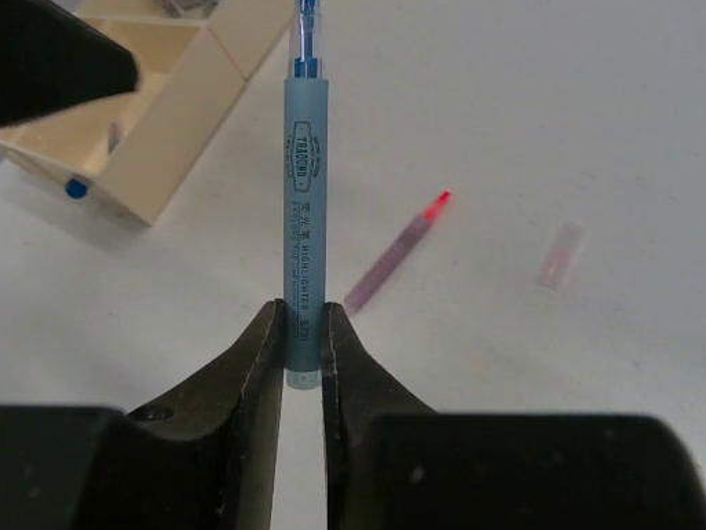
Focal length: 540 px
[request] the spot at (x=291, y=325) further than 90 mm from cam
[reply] yes
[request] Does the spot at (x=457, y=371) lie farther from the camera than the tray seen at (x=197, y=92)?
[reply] no
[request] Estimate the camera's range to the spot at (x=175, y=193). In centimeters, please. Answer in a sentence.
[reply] The distance from the camera to the spot at (x=175, y=193) is 47.7 cm.
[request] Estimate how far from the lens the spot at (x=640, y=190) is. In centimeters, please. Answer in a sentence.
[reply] The estimated depth of the spot at (x=640, y=190) from the camera is 32.5 cm.
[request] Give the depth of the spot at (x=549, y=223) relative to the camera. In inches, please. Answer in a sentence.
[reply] The range from the camera to the spot at (x=549, y=223) is 13.2 in.
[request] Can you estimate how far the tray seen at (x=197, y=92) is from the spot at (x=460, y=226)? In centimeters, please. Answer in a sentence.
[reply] The straight-line distance between the spot at (x=460, y=226) and the tray seen at (x=197, y=92) is 26.5 cm.
